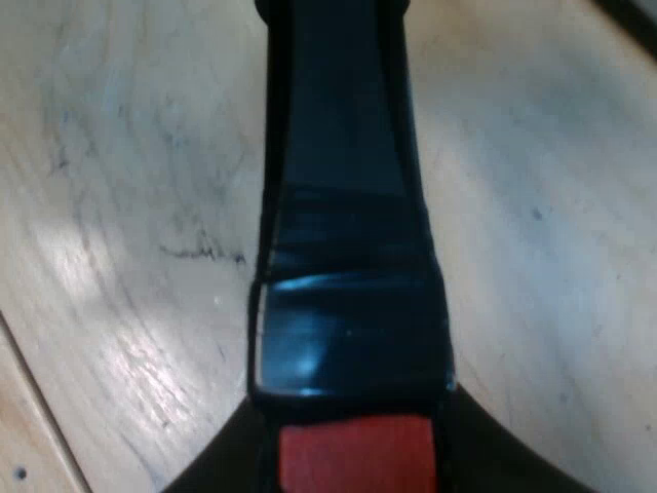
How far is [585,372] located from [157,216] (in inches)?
6.23

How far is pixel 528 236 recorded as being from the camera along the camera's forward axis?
0.718ft

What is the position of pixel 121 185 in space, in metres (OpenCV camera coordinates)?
(-0.081, -0.027, 0.238)

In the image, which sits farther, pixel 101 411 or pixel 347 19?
pixel 101 411

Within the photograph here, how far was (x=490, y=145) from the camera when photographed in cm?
23.0

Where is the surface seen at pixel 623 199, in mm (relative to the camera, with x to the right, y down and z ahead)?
(99, -20, 220)

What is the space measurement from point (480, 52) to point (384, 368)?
0.632 ft

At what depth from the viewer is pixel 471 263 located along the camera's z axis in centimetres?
21.8

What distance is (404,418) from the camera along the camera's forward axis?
7.9 centimetres

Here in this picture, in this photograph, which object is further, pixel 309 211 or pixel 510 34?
pixel 510 34

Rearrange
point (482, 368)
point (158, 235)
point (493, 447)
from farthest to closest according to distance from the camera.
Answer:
point (158, 235)
point (482, 368)
point (493, 447)

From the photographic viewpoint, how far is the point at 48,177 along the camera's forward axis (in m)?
0.241

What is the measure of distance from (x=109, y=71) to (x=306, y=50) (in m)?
0.187

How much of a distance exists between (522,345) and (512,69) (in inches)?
4.13

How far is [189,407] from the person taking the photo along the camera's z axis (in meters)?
0.211

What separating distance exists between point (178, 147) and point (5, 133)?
0.070 meters

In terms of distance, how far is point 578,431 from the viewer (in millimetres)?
198

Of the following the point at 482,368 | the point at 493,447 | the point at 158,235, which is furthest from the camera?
the point at 158,235

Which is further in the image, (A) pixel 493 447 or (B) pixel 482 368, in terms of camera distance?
(B) pixel 482 368

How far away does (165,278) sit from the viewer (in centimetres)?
22.5

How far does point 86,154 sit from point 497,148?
155 millimetres

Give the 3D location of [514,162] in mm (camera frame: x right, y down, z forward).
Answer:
(64, -34, 228)

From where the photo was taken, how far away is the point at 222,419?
0.683ft
